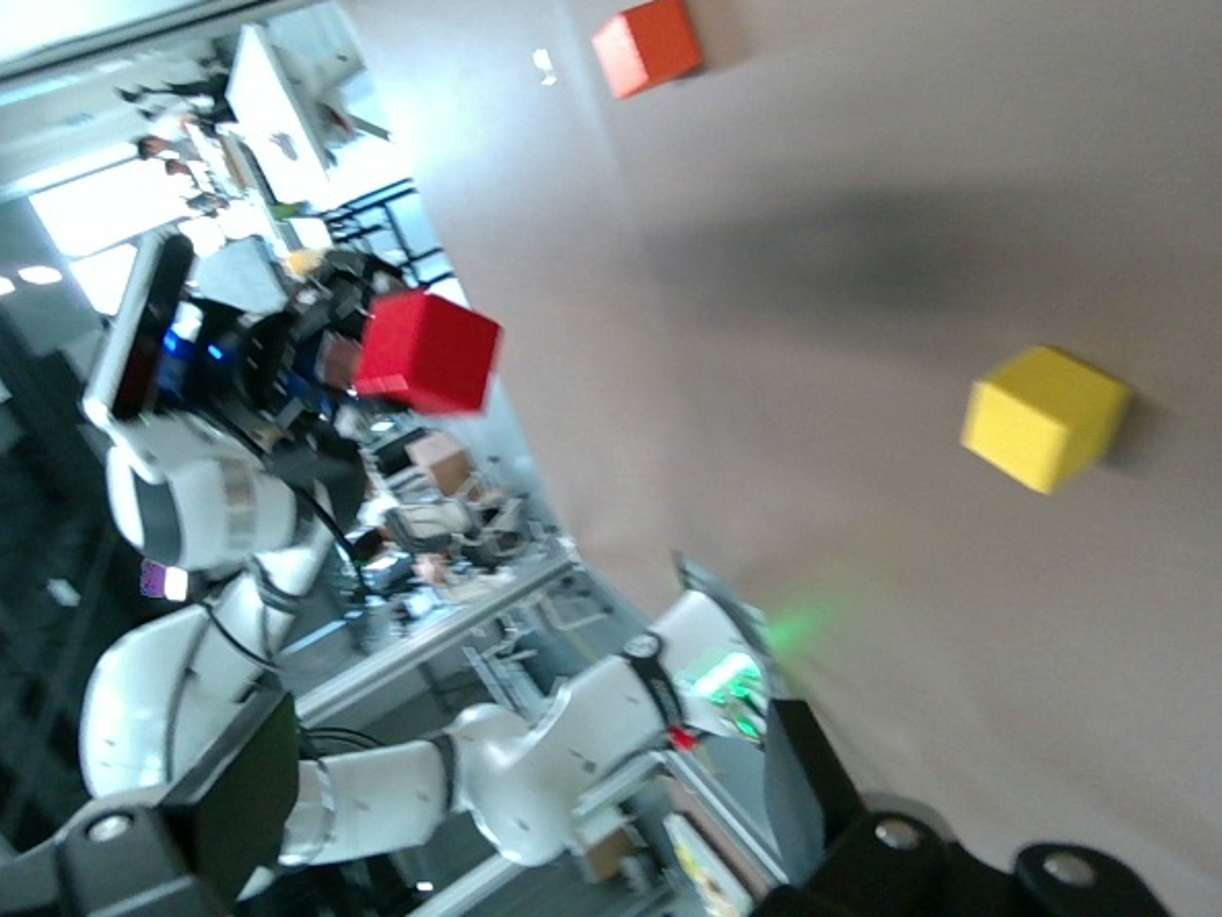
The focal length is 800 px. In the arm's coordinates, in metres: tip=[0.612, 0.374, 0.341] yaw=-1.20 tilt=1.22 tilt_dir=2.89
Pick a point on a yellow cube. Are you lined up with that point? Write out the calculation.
Yellow cube: at (1047, 413)
Going straight down, the gripper lands: right of the picture
Gap right in the picture ≈ -0.023 m
Gap up in the picture ≈ -0.149 m
Picture right, in the arm's axes = (cos(yaw), sin(yaw)) = (cos(-1.20), sin(-1.20)) = (0.362, -0.932)
Picture up, in the arm's axes = (-sin(yaw), cos(yaw)) = (0.932, 0.362)
Move = gap right · picture right + gap up · picture up = -0.023 · (0.362, -0.932) + (-0.149) · (0.932, 0.362) = (-0.147, -0.033) m
Target = tip + move = (0.612, 0.374) + (-0.147, -0.033) = (0.465, 0.341) m
Length of the move = √((-0.147)² + (-0.033)²) = 0.151 m
Lined up (within 0.02 m)? 0.151 ≥ 0.02, so no
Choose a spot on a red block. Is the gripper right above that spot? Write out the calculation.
Red block: at (415, 324)
Going straight down, the gripper lands: right of the picture
Gap right in the picture ≈ -0.223 m
Gap up in the picture ≈ -0.128 m
Picture right, in the arm's axes = (cos(yaw), sin(yaw)) = (cos(-1.20), sin(-1.20)) = (0.362, -0.932)
Picture up, in the arm's axes = (-sin(yaw), cos(yaw)) = (0.932, 0.362)
Move = gap right · picture right + gap up · picture up = -0.223 · (0.362, -0.932) + (-0.128) · (0.932, 0.362) = (-0.200, 0.162) m
Target = tip + move = (0.612, 0.374) + (-0.200, 0.162) = (0.412, 0.536) m
Length of the move = √((-0.200)² + 0.162²) = 0.257 m
Lined up (within 0.02 m)? 0.257 ≥ 0.02, so no
